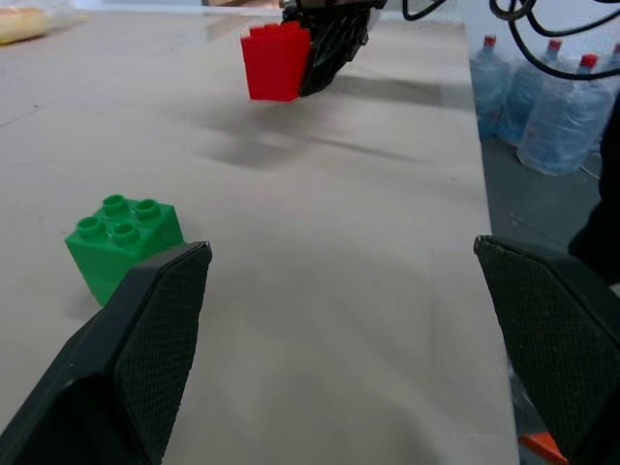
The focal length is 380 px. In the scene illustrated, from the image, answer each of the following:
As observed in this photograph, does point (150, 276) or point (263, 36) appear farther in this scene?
point (263, 36)

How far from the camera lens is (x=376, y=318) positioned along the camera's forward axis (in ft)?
0.526

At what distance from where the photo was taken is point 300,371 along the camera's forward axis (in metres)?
0.140

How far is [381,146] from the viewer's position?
28.3 cm

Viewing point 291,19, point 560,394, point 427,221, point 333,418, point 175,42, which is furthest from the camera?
point 175,42

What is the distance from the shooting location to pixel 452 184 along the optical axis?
24.3cm

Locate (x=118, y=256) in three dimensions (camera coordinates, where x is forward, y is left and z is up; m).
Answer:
(0.143, 0.072, -0.009)

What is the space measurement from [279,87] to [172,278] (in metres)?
0.187

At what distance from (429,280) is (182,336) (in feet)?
0.417

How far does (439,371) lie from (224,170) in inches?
7.33

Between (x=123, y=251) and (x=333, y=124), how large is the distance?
21.6cm

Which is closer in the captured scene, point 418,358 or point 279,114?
point 418,358

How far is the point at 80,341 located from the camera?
60 millimetres

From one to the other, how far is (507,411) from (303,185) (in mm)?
164

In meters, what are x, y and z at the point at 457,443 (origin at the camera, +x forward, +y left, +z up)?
(0.121, -0.048, -0.068)

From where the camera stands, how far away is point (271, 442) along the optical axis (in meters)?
0.119

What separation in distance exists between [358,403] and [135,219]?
0.372ft

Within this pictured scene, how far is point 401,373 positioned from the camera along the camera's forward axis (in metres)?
0.140

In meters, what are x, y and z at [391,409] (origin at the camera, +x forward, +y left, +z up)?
(0.130, -0.028, -0.061)

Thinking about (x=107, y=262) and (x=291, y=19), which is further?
(x=291, y=19)

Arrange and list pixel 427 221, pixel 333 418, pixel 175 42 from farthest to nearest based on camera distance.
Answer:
pixel 175 42 → pixel 427 221 → pixel 333 418

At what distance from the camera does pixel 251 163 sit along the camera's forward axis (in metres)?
0.267

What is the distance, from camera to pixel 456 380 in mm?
138
